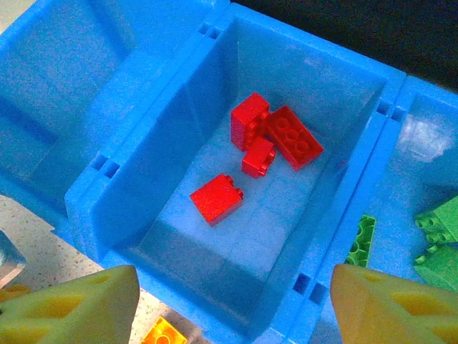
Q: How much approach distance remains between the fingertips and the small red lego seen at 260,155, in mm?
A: 184 mm.
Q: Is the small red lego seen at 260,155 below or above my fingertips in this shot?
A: Above.
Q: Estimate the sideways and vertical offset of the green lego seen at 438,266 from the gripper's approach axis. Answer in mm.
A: Right by 180 mm, down by 107 mm.
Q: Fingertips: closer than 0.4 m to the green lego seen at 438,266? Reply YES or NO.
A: YES.
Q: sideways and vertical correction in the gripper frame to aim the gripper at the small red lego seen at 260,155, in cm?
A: Right by 2.7 cm, down by 3.2 cm.
